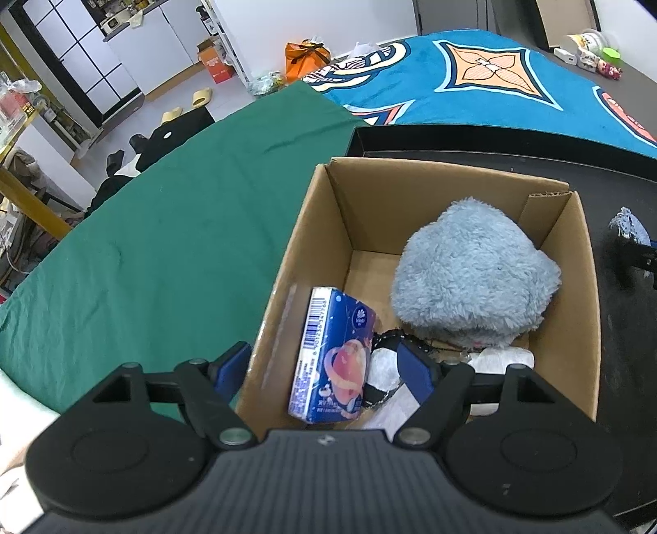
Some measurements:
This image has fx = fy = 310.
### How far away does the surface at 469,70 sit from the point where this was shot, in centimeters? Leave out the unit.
33.7

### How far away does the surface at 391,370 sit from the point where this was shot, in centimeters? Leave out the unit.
17.4

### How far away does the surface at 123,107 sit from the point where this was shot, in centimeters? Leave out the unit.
214.2

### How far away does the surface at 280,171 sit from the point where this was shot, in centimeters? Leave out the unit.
33.5

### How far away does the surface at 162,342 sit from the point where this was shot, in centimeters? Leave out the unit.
27.5

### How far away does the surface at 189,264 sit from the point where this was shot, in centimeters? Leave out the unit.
31.2

